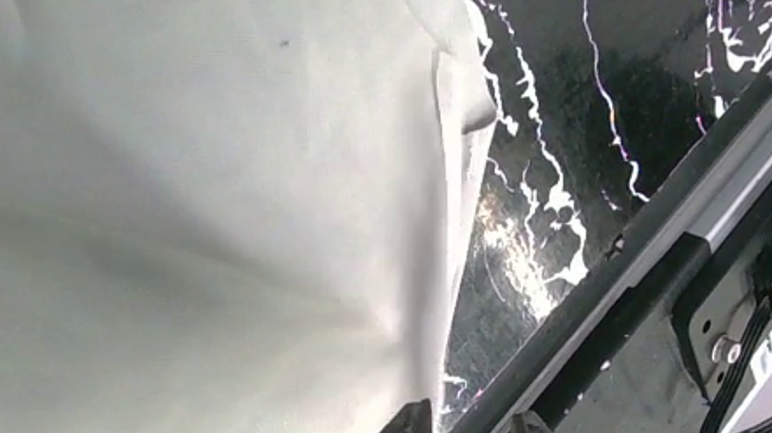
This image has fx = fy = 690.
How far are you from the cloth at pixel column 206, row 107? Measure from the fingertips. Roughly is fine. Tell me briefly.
Roughly 81 millimeters.
